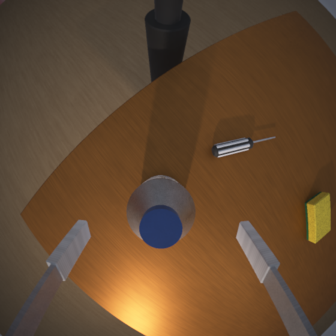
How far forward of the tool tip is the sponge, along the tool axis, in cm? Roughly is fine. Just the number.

11

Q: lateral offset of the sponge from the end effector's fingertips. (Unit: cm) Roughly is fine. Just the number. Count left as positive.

-30

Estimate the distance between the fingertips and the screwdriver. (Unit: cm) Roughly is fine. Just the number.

18

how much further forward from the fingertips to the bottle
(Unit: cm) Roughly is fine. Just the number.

1

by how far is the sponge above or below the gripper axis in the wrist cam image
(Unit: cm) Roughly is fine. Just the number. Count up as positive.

-9

